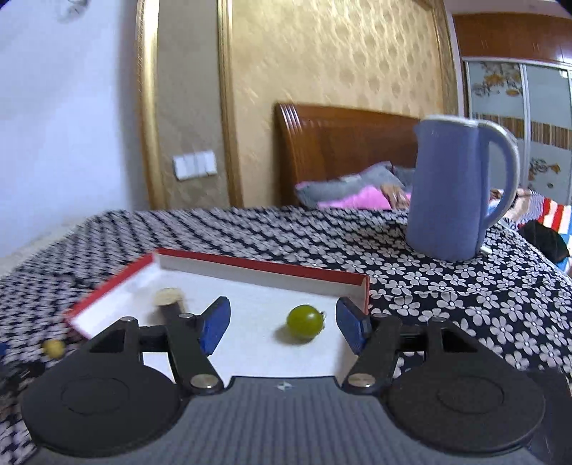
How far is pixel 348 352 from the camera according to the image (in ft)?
0.759

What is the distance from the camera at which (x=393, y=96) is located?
1611 mm

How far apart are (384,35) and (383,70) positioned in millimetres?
317

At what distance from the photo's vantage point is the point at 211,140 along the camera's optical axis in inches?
40.80

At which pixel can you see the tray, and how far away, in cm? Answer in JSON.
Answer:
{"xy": [250, 265], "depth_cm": 34.0}

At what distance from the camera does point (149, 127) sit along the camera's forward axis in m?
0.865

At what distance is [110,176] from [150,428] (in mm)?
1147

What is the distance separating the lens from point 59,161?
0.743 metres

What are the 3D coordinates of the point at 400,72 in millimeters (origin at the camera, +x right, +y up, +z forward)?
(886, 1257, 1598)

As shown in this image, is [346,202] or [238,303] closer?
[238,303]

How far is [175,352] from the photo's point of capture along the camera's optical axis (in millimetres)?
67

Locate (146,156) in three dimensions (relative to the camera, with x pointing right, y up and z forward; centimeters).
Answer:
(-52.5, 31.5, 89.8)

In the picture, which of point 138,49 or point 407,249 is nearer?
point 407,249

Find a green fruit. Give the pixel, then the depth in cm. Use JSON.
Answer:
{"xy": [305, 323], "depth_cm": 24.1}

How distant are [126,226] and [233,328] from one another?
0.511 metres

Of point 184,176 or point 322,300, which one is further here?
point 184,176

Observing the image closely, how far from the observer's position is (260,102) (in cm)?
113.9

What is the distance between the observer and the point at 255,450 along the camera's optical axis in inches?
1.44

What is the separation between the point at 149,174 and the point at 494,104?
3.494 metres
